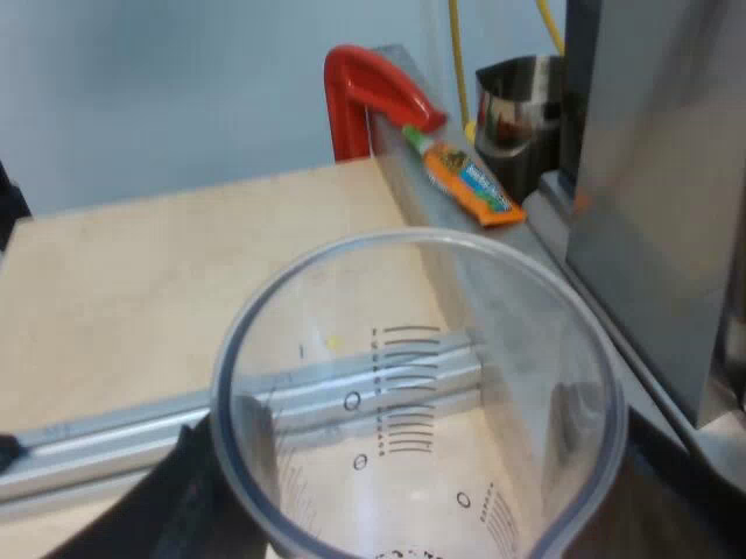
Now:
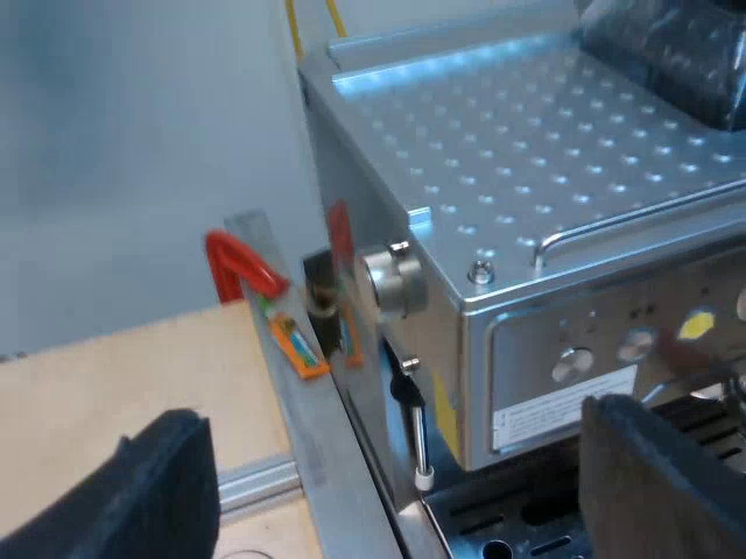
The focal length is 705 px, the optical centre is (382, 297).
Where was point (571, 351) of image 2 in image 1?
out of view
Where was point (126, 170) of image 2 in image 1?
[213, 47]
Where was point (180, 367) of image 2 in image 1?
[284, 230]
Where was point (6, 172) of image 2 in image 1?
[74, 40]
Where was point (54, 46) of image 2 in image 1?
out of view
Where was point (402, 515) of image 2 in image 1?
[705, 434]
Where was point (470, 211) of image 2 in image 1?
out of view
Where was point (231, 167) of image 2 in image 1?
hidden
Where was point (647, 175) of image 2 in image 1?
out of view
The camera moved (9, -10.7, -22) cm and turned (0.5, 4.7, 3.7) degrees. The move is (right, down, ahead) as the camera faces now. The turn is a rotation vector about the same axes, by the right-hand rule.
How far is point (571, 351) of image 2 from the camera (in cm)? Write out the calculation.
Same point in image 1: out of view, so can't triangulate
Depth by eye ~ 28.8 cm
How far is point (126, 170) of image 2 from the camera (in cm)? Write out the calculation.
Same point in image 1: (213, 47)
Lens distortion: small
Without the rotation = (213, 47) rotated by (-0.5, -4.7, -3.7) degrees = (135, 61)
Parallax in y = 61 - 170 = -109 px
Pixels from centre = 61 - 297 = -236 px
Depth = (focal length * move down - pixels from centre * move ahead) / parallax = (705 * (-10.7) - (-236) * (-22)) / (-109) = (-7543.5 - 5192) / (-109) = -12735.5 / (-109) = 116.8 cm
